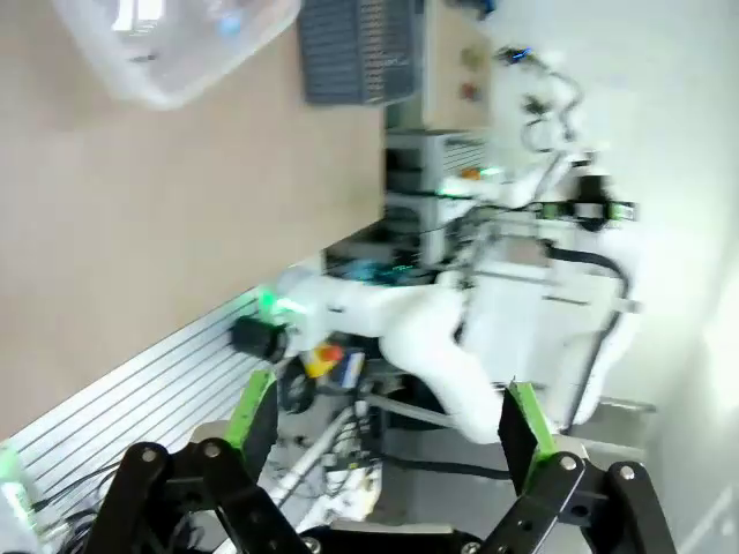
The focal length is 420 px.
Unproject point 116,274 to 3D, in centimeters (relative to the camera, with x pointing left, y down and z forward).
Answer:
(31.7, -1.5, 48.1)

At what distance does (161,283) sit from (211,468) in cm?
53.1

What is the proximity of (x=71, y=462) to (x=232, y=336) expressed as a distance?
0.38 m

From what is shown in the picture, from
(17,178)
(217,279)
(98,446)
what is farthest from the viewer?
(217,279)

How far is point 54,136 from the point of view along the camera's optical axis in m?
0.38

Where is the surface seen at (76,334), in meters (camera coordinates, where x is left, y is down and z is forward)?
(0.343, 0.058, 0.424)

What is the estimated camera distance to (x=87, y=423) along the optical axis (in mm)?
477

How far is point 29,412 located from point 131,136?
37.6 centimetres

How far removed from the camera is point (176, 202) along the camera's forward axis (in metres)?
0.57

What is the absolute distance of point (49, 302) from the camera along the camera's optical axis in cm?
38.6

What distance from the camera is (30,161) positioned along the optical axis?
0.35m

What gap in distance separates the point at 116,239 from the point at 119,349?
14.4 cm

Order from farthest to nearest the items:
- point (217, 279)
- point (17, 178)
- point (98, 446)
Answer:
point (217, 279), point (98, 446), point (17, 178)

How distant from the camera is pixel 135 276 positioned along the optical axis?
0.51m

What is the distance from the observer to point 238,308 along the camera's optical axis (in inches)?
29.72

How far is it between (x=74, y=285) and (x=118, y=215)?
112 millimetres

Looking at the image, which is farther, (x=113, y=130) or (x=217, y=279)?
(x=217, y=279)

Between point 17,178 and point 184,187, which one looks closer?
point 17,178

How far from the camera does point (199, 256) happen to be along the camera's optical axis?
0.63 m

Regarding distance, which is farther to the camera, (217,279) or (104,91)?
(217,279)

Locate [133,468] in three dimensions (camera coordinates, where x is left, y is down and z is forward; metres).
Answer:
(0.054, 0.044, 0.084)

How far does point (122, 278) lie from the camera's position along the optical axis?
49.1 centimetres

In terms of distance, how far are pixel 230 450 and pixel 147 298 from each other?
1.671 feet
